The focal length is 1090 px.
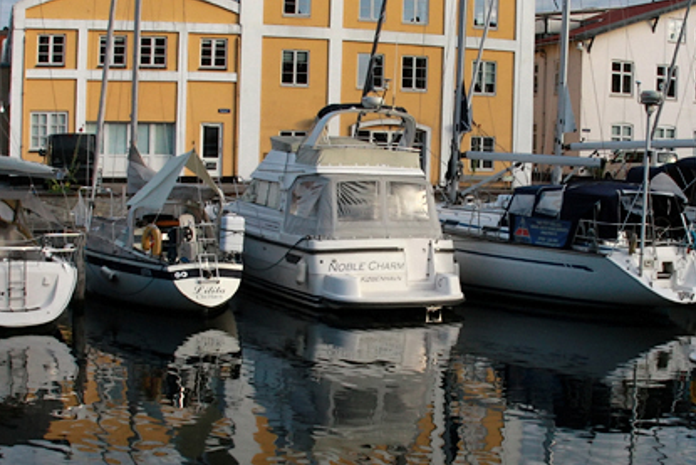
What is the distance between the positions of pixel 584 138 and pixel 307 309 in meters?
26.4

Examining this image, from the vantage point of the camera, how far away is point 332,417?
539 inches

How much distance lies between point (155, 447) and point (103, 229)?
1256 cm

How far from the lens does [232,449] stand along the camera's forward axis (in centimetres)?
1212

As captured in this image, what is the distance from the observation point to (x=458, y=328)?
20893 millimetres

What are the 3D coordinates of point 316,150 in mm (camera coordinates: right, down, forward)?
(-644, -1713, 22860)

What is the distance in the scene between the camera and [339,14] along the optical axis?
43.0 m

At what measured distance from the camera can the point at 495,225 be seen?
25.8 m

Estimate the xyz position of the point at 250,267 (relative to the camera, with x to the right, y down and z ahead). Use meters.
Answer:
(-2.15, 0.79, 24.66)

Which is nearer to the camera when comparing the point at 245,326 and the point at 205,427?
the point at 205,427

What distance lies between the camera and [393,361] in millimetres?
17404

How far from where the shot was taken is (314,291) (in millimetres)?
21515

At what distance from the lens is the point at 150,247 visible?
2219 centimetres

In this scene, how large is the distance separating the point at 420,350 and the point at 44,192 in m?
19.8

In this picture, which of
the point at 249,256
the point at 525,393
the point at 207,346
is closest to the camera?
the point at 525,393

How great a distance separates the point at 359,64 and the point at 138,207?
2213 centimetres

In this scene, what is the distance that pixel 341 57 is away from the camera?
1704 inches

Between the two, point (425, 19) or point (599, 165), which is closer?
point (599, 165)

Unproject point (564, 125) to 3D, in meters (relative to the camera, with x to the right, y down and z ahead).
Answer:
(5.94, -2.94, 29.59)

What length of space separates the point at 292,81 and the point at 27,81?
9844 millimetres

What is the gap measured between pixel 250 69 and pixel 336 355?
2620 cm

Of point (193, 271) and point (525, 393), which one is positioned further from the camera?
point (193, 271)

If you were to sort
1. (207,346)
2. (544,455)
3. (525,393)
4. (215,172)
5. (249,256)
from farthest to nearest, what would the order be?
(215,172) > (249,256) > (207,346) > (525,393) > (544,455)
